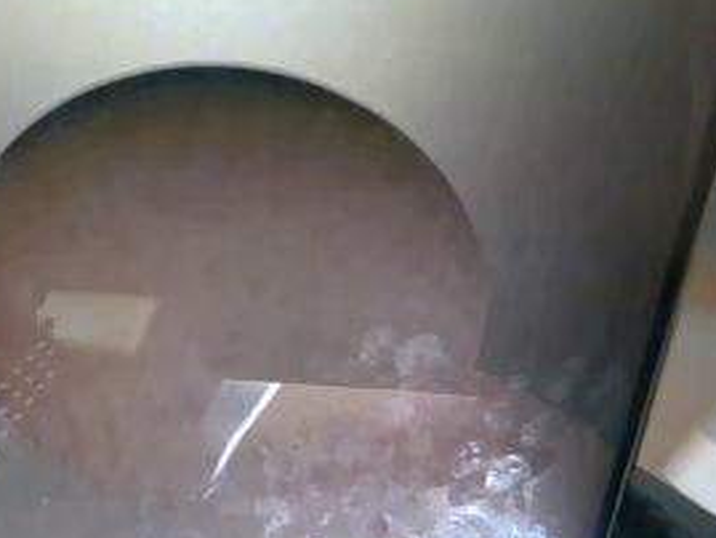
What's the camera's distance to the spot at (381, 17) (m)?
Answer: Roughly 0.070 m.
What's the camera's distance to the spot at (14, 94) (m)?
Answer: Roughly 0.069 m.
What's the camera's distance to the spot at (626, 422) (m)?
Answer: Roughly 0.092 m.
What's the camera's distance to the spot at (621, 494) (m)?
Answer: Roughly 0.096 m.
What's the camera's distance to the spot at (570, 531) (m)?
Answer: Roughly 0.097 m.
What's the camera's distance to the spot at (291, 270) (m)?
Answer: Roughly 0.080 m.
